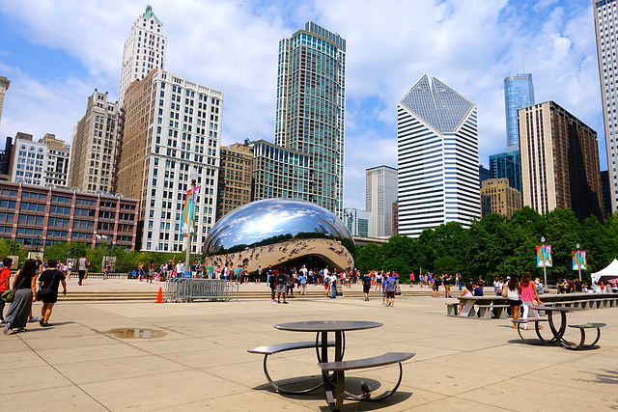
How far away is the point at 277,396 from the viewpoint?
194 inches

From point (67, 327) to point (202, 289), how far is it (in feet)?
32.7

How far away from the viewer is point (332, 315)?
1504cm

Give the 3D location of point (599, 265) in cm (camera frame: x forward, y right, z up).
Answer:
(5744, 4038, -833)

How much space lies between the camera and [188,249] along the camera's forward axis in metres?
22.6

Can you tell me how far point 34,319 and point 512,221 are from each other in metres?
66.6

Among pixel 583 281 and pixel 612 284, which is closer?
pixel 612 284

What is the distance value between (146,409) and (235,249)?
114ft

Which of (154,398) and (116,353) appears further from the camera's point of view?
(116,353)

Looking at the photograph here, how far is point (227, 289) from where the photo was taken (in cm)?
2138

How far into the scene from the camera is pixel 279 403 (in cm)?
460

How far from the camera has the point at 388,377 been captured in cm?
598

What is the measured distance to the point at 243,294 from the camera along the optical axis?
79.5ft

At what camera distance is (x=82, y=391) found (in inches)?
193

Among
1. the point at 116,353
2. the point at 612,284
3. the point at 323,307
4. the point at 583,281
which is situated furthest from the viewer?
the point at 583,281

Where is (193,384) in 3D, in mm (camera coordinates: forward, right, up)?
(5305, -1483, -2296)

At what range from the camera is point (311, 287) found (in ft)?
121

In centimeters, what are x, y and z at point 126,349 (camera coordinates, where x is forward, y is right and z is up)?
(760, -337, -265)

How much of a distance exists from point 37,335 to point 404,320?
10.4 meters

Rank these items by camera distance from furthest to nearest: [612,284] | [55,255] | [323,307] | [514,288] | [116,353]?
[55,255] → [612,284] → [323,307] → [514,288] → [116,353]

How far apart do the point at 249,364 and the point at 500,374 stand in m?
3.84

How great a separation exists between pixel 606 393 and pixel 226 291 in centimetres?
1809

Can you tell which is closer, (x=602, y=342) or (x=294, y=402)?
(x=294, y=402)
